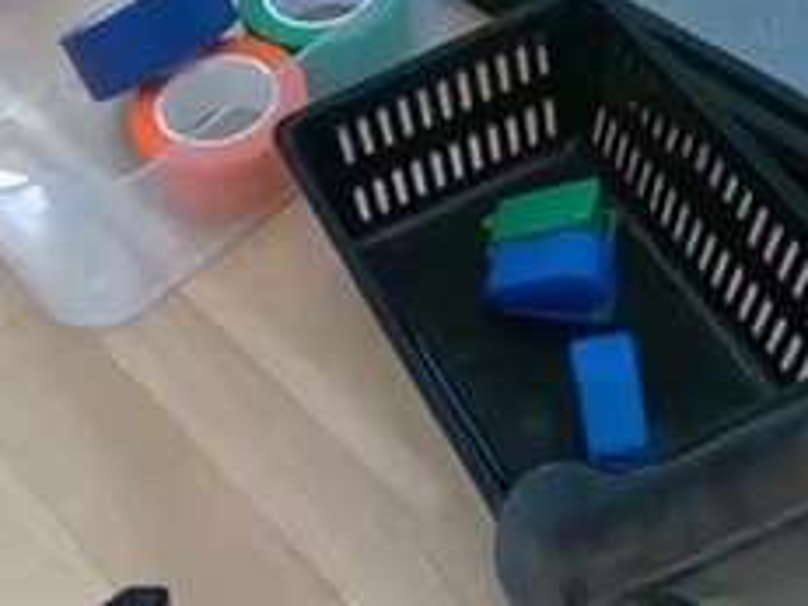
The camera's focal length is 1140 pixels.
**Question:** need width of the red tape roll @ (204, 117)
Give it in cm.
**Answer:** 5.8 centimetres

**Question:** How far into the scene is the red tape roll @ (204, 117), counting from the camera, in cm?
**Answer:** 39.7 centimetres

